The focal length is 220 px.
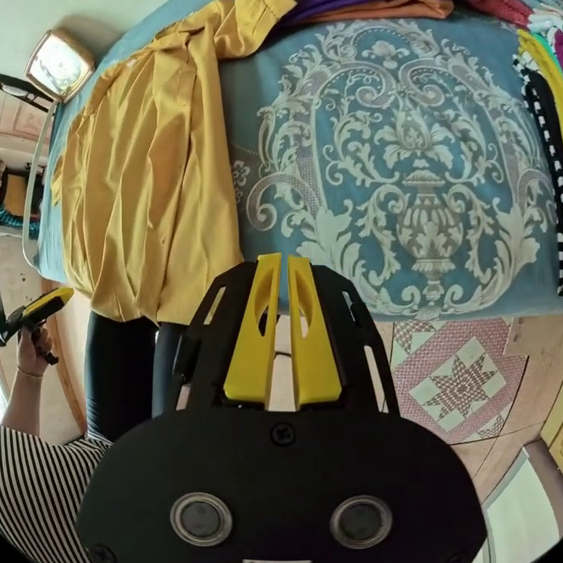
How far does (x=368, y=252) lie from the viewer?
0.203 meters

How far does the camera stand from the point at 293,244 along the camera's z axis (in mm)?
229

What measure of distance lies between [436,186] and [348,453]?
23.1 cm

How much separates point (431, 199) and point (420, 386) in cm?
78.2

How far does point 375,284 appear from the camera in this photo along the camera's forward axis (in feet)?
0.671

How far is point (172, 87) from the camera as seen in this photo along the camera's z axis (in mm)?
248

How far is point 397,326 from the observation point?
2.249 ft

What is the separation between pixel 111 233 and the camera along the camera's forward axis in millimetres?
351

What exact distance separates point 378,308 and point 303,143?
0.645 ft

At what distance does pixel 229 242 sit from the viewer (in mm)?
245

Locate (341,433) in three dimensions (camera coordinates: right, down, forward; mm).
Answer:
(15, 38, 47)

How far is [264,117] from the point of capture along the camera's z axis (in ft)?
0.752

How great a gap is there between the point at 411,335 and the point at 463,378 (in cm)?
29.8

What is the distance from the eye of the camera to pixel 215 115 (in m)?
0.237

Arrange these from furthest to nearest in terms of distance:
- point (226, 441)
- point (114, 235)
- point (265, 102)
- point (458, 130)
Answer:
point (114, 235) → point (265, 102) → point (458, 130) → point (226, 441)

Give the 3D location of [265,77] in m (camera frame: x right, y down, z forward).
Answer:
(-0.023, -0.273, 0.219)

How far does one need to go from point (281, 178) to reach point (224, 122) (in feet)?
0.430

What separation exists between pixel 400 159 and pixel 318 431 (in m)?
0.235

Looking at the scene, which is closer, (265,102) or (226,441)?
(226,441)

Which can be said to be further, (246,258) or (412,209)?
(246,258)

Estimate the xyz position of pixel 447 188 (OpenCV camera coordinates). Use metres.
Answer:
(0.165, -0.090, 0.169)

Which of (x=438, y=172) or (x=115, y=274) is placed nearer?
(x=438, y=172)

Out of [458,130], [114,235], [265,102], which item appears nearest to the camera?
[458,130]
